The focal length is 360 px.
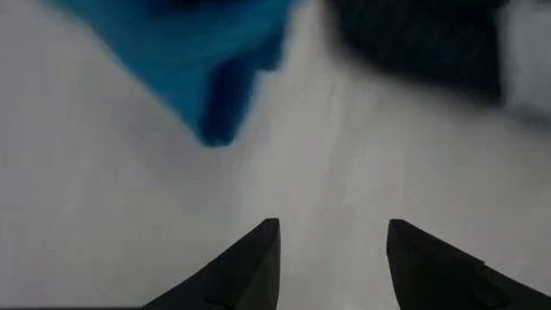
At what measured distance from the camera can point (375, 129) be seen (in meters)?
0.265

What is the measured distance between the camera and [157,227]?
0.743 feet

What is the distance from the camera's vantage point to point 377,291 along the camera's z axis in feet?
0.759

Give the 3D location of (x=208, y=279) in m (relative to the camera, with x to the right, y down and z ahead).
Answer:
(-0.013, 0.024, 0.069)

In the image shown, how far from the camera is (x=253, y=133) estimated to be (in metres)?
0.252

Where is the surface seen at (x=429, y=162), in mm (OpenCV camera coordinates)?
(116, 6, 263)

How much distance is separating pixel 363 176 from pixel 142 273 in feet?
0.509

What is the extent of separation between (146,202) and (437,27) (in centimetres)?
22.6

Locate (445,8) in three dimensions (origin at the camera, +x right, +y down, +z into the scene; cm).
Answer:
(11.7, -10.1, 24.4)

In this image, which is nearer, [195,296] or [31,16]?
[195,296]

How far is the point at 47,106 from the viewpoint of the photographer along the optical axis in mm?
240

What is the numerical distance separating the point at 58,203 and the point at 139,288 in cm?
6.9

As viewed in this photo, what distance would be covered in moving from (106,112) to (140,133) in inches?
0.99

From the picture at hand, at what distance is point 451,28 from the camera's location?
0.804 feet

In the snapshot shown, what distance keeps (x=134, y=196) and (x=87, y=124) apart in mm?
55

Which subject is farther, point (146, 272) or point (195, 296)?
point (146, 272)

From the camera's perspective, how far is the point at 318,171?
0.250 m

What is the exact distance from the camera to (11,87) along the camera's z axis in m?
0.241

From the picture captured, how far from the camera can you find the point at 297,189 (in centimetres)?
24.4

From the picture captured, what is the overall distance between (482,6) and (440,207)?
0.459 feet
